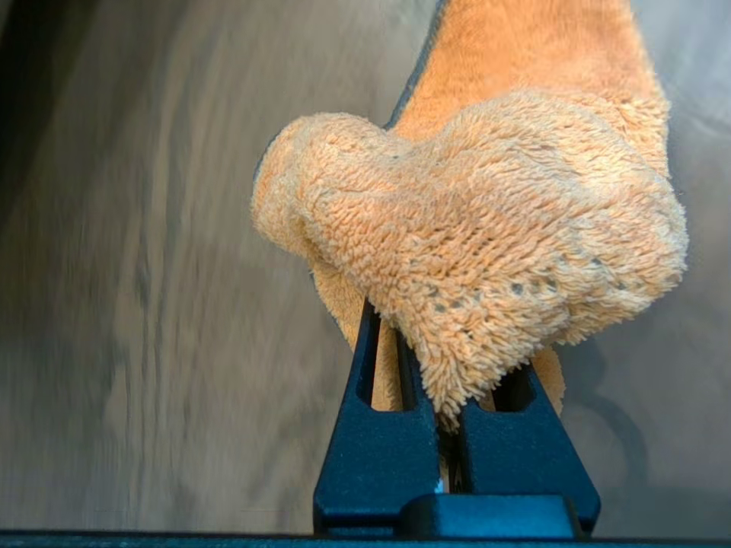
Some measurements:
Find which of the point at (715, 176) and the point at (33, 207) lies farther from the camera.
=> That's the point at (33, 207).
Find which of the point at (256, 58) and the point at (110, 370) lies farther from the camera.
=> That's the point at (110, 370).
Find which of the point at (301, 450) and the point at (681, 149) lies farther from the camera.
=> That's the point at (301, 450).
Guess how far the point at (307, 371) is from the lens.
=> 22.3 cm or so.
Checking: how far is the point at (110, 370) from the point at (307, 371)?
=> Approximately 14.9 cm.
In the actual world, the point at (33, 207) is how far from the point at (681, 149)?
=> It comes to 34.4 cm.
